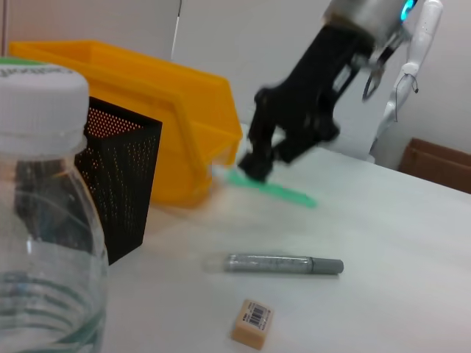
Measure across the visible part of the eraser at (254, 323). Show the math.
Real span ≈ 2.2 cm
Edge pixels: (237, 318), (269, 329)
Span in pixels = √((269 - 237)² + (329 - 318)²) = 34 px
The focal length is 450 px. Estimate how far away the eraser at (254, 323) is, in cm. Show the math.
Distance = focal length · real span / span in pixels = 450 · 2.2 / 34 = 29.1 cm
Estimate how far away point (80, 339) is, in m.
0.142
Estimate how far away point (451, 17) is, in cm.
244.8
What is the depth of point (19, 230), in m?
0.116
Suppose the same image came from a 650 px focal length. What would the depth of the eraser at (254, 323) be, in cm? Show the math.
Distance = focal length · real span / span in pixels = 650 · 2.2 / 34 = 42.1 cm
